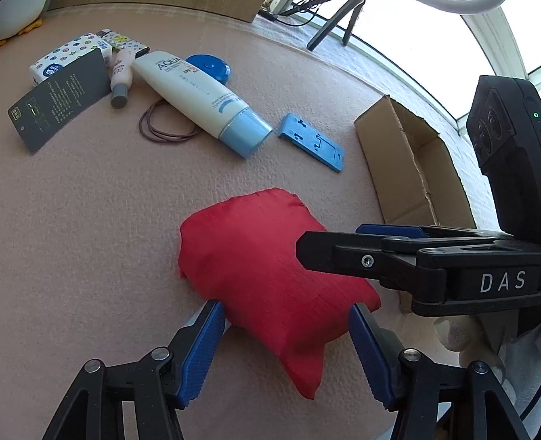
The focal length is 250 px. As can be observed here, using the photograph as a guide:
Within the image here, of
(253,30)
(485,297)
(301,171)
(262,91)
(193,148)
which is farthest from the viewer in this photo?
(253,30)

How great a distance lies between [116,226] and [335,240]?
130 millimetres

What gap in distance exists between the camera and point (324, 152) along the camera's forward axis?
0.244 metres

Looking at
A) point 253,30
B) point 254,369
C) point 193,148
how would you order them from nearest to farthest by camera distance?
point 254,369 → point 193,148 → point 253,30

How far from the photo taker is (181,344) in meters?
0.076

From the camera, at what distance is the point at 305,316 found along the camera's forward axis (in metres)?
0.108

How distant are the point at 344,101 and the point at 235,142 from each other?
229 millimetres

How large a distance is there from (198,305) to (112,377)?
86 millimetres

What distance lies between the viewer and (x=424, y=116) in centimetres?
56.3

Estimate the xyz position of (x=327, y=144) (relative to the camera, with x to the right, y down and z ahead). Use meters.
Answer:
(0.059, -0.082, 0.252)

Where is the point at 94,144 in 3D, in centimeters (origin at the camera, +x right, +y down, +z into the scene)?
(-13.1, -5.8, 14.5)

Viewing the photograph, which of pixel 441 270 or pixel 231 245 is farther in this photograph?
pixel 231 245

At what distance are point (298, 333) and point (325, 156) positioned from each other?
18.5 cm

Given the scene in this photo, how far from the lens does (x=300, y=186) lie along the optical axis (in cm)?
21.7

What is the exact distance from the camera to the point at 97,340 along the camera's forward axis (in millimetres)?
105

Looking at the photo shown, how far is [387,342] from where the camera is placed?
0.238ft

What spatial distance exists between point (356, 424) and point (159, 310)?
185 millimetres

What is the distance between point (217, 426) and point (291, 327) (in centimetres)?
9.2

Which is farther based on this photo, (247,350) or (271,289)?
(247,350)

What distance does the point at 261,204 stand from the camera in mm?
145

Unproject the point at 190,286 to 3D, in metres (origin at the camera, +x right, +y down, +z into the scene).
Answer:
(-0.050, 0.040, 0.145)

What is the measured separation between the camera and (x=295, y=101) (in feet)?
0.876

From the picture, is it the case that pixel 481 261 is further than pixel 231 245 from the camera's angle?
No
